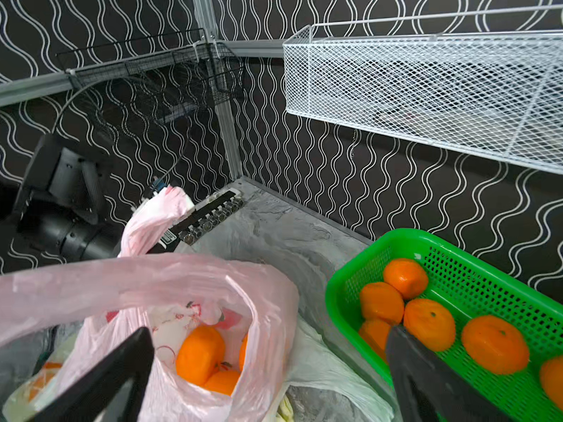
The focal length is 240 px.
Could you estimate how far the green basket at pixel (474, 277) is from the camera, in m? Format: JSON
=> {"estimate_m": 0.43}
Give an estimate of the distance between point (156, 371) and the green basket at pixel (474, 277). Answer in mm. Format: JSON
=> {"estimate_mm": 501}
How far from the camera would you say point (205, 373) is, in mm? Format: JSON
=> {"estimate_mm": 334}
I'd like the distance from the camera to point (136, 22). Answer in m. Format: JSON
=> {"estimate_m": 0.54}
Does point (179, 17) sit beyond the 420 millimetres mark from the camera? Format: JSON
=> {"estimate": true}
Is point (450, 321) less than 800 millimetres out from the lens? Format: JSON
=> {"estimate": true}
